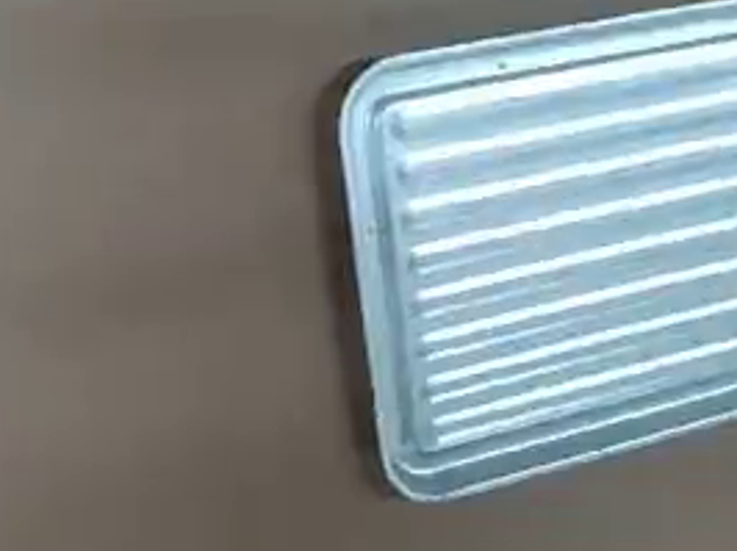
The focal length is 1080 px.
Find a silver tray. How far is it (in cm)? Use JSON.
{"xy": [613, 211], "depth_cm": 48.5}
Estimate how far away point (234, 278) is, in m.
0.446
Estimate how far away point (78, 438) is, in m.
0.444
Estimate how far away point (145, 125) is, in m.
0.420
